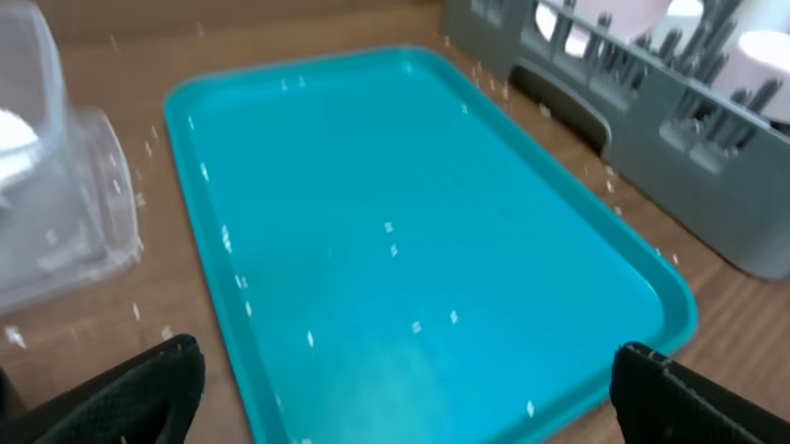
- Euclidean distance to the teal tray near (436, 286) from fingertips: 20.8 cm
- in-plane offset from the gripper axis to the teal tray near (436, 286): 1.9 cm to the right, then 11.0 cm down
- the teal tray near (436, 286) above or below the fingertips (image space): above
